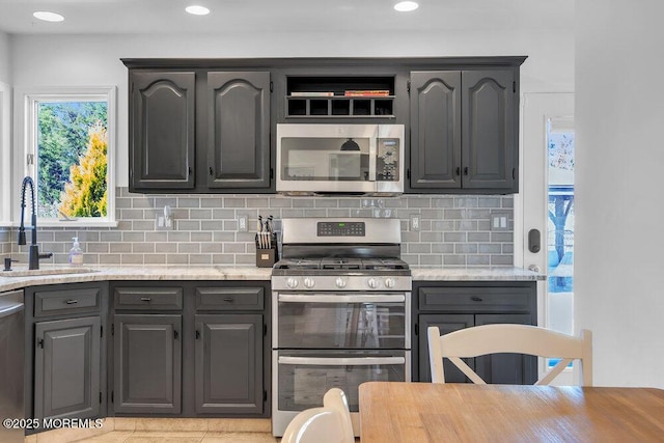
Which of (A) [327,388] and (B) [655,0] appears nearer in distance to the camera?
(B) [655,0]

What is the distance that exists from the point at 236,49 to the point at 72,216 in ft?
5.44

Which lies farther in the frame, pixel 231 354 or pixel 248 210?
pixel 248 210

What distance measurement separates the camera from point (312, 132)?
296 centimetres

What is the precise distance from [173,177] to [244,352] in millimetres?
1180

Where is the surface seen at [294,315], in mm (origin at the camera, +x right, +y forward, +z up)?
(-216, 2721, -538)

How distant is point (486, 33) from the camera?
329 cm

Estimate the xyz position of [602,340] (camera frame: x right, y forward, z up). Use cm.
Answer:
(108, 191, -48)

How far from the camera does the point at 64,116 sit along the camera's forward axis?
339 cm

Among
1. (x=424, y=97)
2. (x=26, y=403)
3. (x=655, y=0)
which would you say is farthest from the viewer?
(x=424, y=97)

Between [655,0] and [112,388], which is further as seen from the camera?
[112,388]

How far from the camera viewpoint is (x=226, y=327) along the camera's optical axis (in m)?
2.77

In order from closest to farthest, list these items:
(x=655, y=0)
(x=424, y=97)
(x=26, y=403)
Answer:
(x=655, y=0) < (x=26, y=403) < (x=424, y=97)

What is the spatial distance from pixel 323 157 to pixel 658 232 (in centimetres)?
185

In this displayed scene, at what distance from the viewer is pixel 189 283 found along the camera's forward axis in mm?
2787

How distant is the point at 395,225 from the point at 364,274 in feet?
2.08

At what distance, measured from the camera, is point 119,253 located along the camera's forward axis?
3.36 metres

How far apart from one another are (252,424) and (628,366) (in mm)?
2033

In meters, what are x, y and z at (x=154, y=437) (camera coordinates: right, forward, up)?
(-1.04, 2.79, -1.26)

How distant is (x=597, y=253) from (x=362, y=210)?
1631 millimetres

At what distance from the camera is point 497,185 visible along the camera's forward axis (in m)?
3.00

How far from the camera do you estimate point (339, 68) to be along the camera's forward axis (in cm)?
304

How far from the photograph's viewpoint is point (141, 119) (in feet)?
9.94
